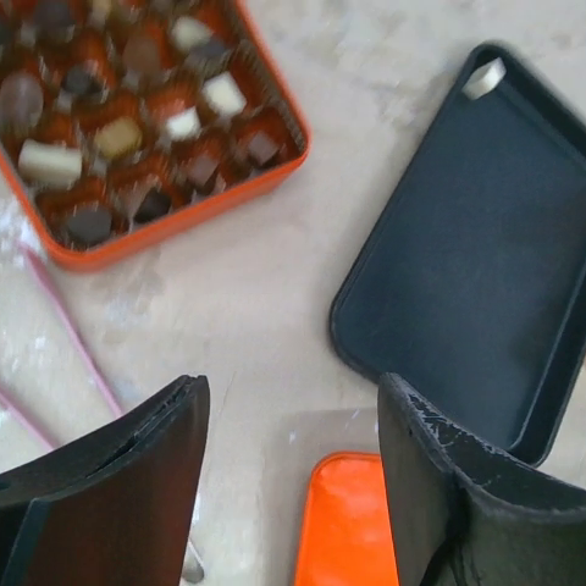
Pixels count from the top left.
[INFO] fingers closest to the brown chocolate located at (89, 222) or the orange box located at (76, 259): the orange box
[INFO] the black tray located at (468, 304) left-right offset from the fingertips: 14.0 centimetres right
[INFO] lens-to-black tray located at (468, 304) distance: 46.6 centimetres
